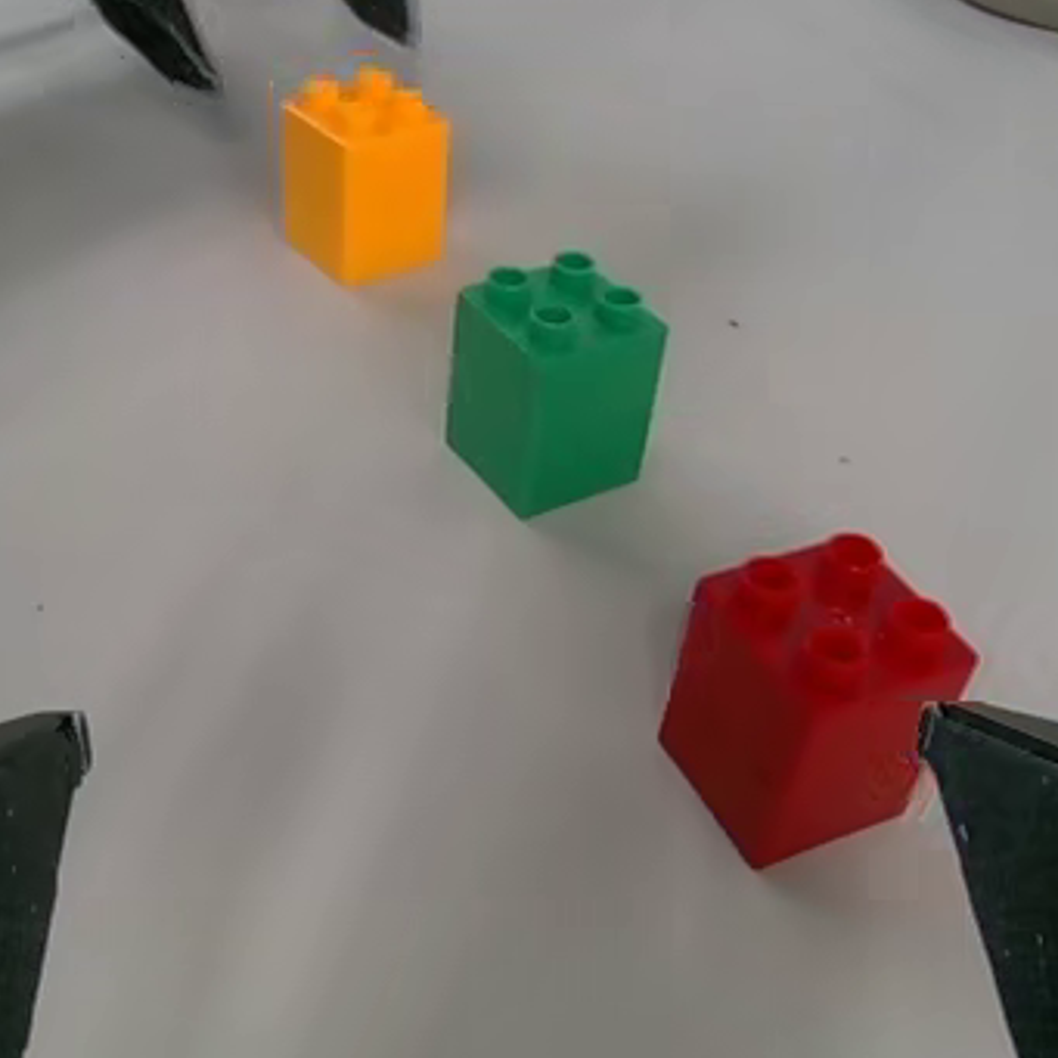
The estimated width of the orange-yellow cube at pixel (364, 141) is 42 mm.
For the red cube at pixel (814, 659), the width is 49 mm.
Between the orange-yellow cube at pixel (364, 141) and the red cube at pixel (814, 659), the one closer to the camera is the red cube.
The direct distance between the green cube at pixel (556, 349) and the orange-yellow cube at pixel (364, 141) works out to 102 mm.
